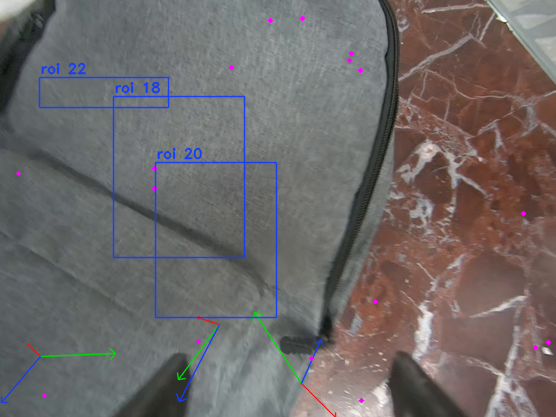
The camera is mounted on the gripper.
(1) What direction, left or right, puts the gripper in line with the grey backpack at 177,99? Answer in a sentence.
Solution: That's left.
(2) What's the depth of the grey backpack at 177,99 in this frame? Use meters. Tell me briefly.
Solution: Estimated at 0.187m.
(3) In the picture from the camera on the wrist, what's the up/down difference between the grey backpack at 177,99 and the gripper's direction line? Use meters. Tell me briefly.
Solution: Estimate: 0.069m up.
